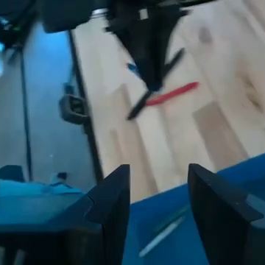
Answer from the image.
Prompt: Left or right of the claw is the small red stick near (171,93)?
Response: Right.

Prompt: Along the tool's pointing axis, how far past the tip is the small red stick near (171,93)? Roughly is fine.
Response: 27 cm.

